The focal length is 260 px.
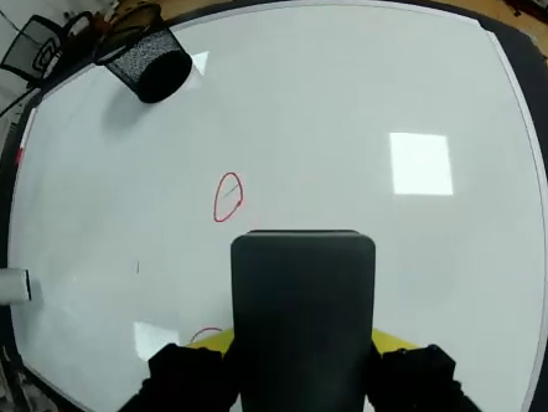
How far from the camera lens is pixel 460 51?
8.73 inches

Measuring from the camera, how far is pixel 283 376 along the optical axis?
8.0 centimetres

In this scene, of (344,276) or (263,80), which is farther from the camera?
(263,80)

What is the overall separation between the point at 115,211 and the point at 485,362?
42.7 cm

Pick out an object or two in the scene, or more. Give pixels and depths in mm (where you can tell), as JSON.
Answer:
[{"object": "mesh cup", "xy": [151, 66]}, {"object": "eraser", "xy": [303, 344], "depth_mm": 81}]

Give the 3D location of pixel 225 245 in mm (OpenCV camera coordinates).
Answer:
(-44, 34, 228)

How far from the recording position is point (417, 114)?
0.217 metres

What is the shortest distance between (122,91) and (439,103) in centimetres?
40.0

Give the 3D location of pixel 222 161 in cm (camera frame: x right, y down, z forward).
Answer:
(-4.9, -4.2, 24.5)

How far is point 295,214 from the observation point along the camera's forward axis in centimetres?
22.1

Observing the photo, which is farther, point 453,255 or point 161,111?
point 161,111

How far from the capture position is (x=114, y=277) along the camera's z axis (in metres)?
0.247

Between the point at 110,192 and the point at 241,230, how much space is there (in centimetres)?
17.6

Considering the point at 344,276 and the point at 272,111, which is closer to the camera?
the point at 344,276

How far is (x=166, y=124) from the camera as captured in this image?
269 mm

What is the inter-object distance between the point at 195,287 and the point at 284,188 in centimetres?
12.2

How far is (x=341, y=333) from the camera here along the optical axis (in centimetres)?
8.1

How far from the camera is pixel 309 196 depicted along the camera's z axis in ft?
0.728
